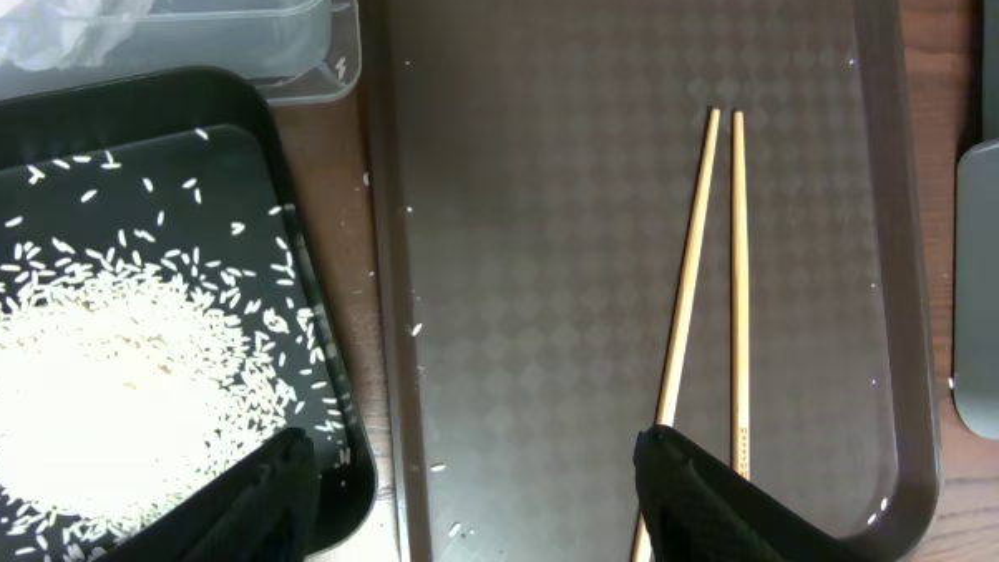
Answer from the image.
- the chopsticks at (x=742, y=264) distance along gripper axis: 18.9 cm.
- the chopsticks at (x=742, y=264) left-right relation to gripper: Right.
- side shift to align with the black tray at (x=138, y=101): 12.6 cm to the left.
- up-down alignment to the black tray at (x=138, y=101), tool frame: 3.9 cm up.
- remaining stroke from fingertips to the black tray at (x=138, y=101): 13.9 cm.
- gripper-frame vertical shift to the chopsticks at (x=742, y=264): 5.4 cm down.
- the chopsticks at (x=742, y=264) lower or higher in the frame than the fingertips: Higher.
